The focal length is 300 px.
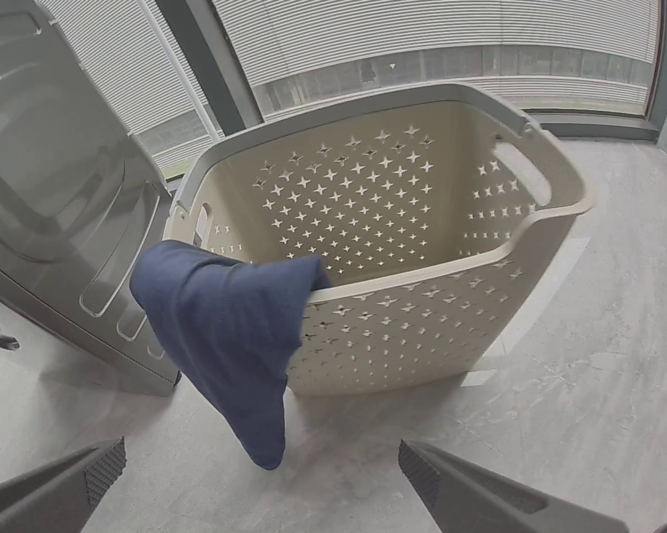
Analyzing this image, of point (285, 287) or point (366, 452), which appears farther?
point (366, 452)

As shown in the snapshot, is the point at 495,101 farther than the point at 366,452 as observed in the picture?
No

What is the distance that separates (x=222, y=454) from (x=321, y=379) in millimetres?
240

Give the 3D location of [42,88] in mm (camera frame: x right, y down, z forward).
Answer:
(-385, -274, 250)

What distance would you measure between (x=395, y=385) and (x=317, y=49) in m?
0.814

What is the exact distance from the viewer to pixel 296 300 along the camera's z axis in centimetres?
18.9

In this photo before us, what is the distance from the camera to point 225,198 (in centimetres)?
38.5

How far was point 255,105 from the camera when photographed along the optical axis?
0.793m

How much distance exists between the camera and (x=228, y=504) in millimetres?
364

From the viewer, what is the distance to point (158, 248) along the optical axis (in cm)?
21.9

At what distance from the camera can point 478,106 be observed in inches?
13.00

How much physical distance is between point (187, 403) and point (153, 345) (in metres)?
0.140

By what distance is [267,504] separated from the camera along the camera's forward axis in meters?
0.365

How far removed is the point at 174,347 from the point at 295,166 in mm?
290

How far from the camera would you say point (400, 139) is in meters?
0.392

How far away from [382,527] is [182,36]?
99.8 centimetres

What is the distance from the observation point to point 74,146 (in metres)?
0.313

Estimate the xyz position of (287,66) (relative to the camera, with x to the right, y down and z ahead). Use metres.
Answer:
(-0.098, -0.556, 0.733)

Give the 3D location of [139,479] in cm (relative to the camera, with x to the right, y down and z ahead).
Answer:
(-34.5, 40.9, 38.7)

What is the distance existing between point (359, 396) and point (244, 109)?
0.727 meters

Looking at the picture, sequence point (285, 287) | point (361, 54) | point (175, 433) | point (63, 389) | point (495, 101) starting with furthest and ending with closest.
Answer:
point (361, 54)
point (63, 389)
point (175, 433)
point (495, 101)
point (285, 287)

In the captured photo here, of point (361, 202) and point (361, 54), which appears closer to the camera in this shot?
point (361, 202)

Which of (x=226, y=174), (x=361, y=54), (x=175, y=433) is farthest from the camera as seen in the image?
(x=361, y=54)
